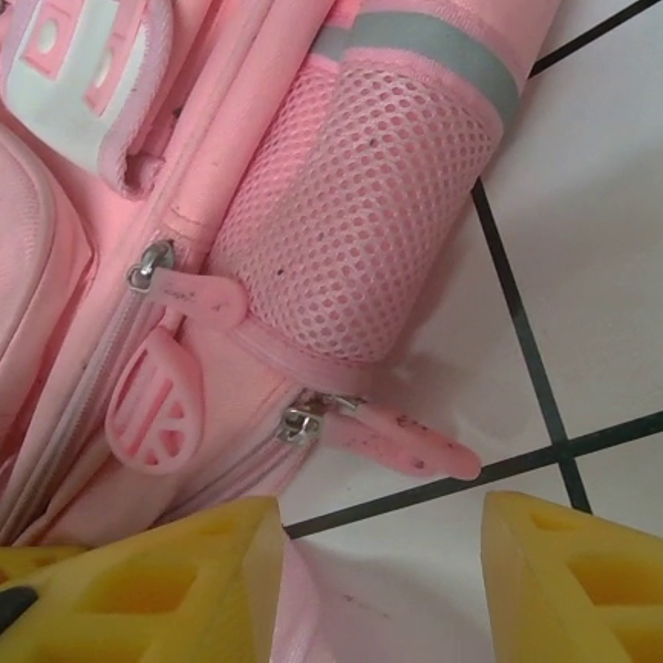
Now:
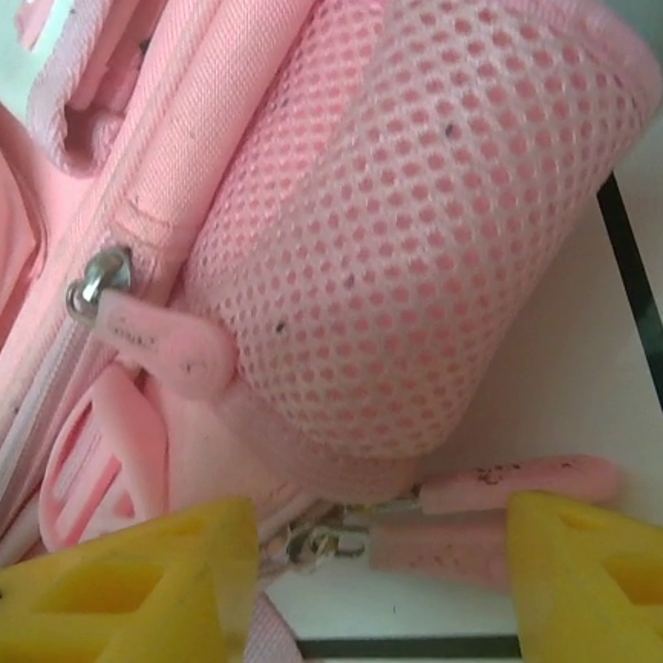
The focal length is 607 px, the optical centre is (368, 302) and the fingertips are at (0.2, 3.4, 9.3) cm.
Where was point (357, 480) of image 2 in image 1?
[330, 375]
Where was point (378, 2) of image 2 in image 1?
[333, 77]
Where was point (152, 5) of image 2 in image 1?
[182, 85]
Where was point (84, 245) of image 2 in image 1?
[139, 242]
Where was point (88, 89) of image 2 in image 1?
[139, 140]
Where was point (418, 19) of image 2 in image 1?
[353, 83]
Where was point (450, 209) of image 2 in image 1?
[375, 186]
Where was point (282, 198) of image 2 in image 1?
[276, 200]
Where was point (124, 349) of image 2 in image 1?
[171, 305]
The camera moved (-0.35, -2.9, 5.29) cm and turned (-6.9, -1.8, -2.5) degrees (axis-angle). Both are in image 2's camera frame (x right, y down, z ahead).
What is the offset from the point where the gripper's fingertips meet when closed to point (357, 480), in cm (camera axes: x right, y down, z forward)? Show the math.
In image 1: (330, 375)
Lens distortion: small
Without the rotation = (330, 375) rotated by (6.9, 1.8, 2.5) degrees = (348, 300)
Disparity in y = 300 - 480 = -180 px
Pixels from centre = 300 - 302 = -2 px
Depth = (focal length * move down - pixels from centre * move ahead) / disparity = (607 * (-2.9) - (-2) * 5.29) / (-180) = (-1760.3 - (-10.58)) / (-180) = -1749.72 / (-180) = 9.7 cm
Right of the camera = (x - centre x) * depth / focal length = (357 - 368) * 9.7 / 607 = -0.2 cm
Down from the camera = (y - centre y) * depth / focal length = (480 - 302) * 9.7 / 607 = 2.8 cm
From the fingertips = (right, down, depth) - fingertips = (-0.2, 2.8, 9.7) - (0.2, 3.4, 9.3) = (-0.4, -0.6, 0.4) cm
Between the fingers? maybe
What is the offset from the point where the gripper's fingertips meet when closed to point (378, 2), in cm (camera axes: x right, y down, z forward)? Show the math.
In image 1: (333, 77)
Lens distortion: small, but the parallax is too slight for a reliable depth
Depth by eye: about 9.3 cm
Right of the camera = (x - centre x) * depth / focal length = (378 - 368) * 9.3 / 607 = 0.2 cm
Down from the camera = (y - centre y) * depth / focal length = (2 - 302) * 9.3 / 607 = -4.6 cm
From the fingertips = (right, down, depth) - fingertips = (0.2, -4.6, 9.3) - (0.2, 3.4, 9.3) = (0.0, -8.0, 0.0) cm
Between the fingers? no
